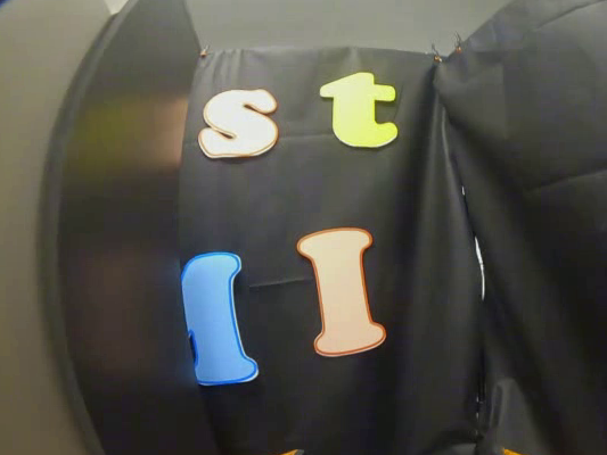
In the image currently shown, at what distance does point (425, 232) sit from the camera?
0.85 m

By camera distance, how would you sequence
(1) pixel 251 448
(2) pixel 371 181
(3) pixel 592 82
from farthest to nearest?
(2) pixel 371 181, (1) pixel 251 448, (3) pixel 592 82

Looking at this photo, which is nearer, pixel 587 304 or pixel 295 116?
pixel 587 304

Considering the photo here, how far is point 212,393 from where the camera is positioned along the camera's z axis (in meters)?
0.69

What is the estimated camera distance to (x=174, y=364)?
45.8cm

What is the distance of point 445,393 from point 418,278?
323 mm

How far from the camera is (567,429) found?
41.0 cm

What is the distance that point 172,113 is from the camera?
52.7 cm

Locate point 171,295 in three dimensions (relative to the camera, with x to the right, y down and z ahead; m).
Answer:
(-0.196, 0.100, 0.499)

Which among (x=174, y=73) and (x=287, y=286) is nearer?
(x=174, y=73)

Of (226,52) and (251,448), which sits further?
(226,52)

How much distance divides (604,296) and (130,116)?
0.68 metres

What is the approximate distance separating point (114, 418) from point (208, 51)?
1.00 m

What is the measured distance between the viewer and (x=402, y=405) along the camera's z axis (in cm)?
75.4

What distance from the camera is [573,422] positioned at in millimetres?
400

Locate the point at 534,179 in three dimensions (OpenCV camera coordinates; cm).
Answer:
(39.4, -11.8, 54.6)

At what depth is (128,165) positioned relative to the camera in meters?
0.38

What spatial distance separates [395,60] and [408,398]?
108.0 centimetres

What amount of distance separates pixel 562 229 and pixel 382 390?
575 mm

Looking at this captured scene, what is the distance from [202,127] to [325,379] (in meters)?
0.72

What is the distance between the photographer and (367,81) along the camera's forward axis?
946 mm

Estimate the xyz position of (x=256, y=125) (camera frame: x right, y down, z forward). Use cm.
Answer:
(-12.3, -28.2, 85.5)

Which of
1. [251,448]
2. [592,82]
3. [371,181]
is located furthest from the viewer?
[371,181]
